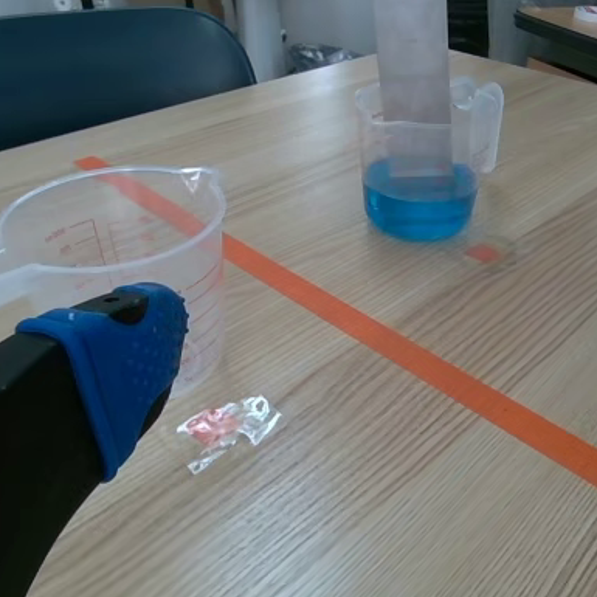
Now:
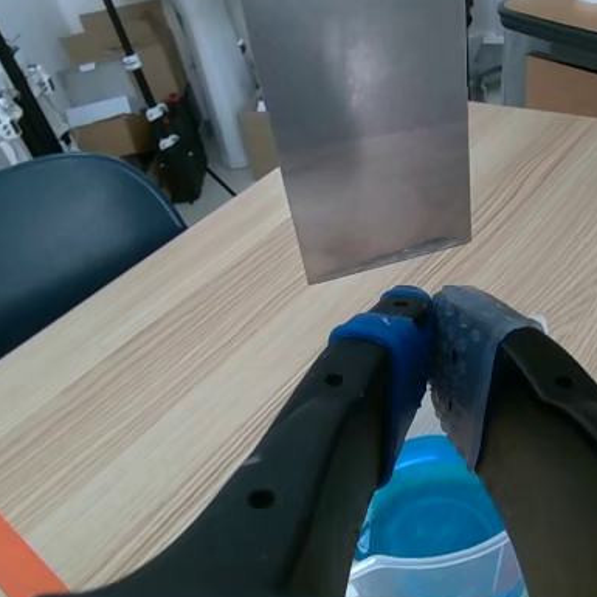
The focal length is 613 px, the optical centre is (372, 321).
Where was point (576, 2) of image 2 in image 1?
[574, 18]
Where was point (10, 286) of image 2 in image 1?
[125, 87]
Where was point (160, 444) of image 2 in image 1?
[242, 163]
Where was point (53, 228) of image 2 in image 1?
[165, 56]
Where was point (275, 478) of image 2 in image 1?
on the gripper
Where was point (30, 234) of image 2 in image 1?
[148, 56]
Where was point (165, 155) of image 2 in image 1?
hidden
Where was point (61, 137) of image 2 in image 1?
hidden
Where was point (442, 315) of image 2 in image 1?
moved
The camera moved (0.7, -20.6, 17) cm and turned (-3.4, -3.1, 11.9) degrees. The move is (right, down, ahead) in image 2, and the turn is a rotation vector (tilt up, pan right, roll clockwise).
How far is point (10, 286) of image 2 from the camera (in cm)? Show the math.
Match in image 1: (125, 87)
Lens distortion: small
Corrected for the turn = (125, 87) rotated by (3.4, 3.1, -11.9) degrees = (111, 104)
Parallax in y = 104 − 286 = -182 px
Pixels from centre = 104 − 321 = -217 px
Depth = (focal length × move down − pixels from centre × move ahead) / parallax = (613 × (-20.6) − (-217) × 17) / (-182) = (-12627.8 − (-3689)) / (-182) = -8938.8 / (-182) = 49.1 cm
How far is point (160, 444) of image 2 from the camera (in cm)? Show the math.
Match in image 1: (242, 163)
Lens distortion: small
Corrected for the turn = (242, 163) rotated by (3.4, 3.1, -11.9) degrees = (241, 153)
Parallax in y = 153 − 444 = -291 px
Pixels from centre = 153 − 321 = -168 px
Depth = (focal length × move down − pixels from centre × move ahead) / parallax = (613 × (-20.6) − (-168) × 17) / (-291) = (-12627.8 − (-2856)) / (-291) = -9771.8 / (-291) = 33.6 cm
